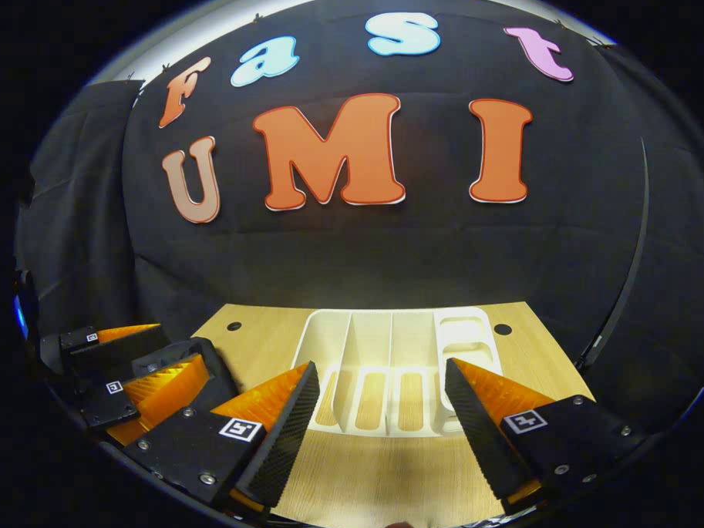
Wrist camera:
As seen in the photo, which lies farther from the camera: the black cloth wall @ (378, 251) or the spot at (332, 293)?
The spot at (332, 293)
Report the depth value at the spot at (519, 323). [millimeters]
554 millimeters
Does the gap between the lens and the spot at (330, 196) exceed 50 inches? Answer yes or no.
No
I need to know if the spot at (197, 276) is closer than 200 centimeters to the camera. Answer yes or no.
Yes
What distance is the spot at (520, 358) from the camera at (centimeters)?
43.1 centimeters
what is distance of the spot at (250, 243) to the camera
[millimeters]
707 millimeters
